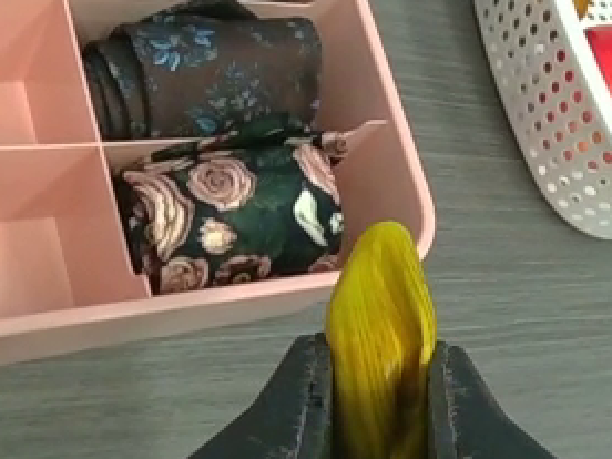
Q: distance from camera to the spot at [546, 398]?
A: About 43.7 cm.
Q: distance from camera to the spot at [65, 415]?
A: About 32.8 cm.
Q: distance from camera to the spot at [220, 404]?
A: About 35.6 cm.
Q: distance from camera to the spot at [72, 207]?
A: About 32.6 cm.
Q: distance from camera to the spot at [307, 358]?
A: About 13.4 cm.
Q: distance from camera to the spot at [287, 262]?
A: About 30.6 cm.
